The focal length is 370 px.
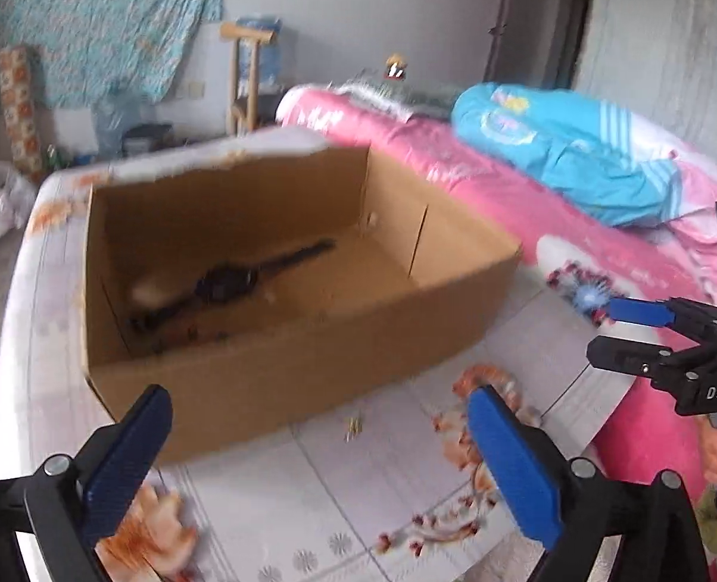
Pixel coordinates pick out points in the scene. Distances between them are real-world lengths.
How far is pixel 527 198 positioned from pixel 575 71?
2.75 meters

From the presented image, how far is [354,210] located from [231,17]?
184.1 centimetres

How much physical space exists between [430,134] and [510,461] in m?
0.81

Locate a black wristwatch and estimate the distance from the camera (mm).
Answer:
[226,281], 329 mm

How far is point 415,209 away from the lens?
359mm

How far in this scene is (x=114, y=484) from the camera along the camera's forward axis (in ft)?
0.20

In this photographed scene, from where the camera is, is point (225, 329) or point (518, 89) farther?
point (518, 89)

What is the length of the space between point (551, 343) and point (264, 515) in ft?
1.00

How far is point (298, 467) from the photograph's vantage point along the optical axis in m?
0.22

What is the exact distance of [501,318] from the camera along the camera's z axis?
36.2cm

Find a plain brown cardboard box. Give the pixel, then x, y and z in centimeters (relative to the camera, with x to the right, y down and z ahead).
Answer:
[315,347], at (-2.2, 3.0, 18.9)

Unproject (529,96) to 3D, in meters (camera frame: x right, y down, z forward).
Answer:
(0.462, -0.501, 0.784)

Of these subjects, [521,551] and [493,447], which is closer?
[493,447]

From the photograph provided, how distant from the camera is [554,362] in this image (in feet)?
1.05

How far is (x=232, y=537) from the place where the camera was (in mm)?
176

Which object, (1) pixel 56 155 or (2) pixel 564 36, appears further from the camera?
(2) pixel 564 36

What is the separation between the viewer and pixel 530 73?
2654mm

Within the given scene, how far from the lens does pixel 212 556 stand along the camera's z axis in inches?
6.42

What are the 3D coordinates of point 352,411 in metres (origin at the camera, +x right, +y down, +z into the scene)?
(-0.003, 0.090, 0.264)
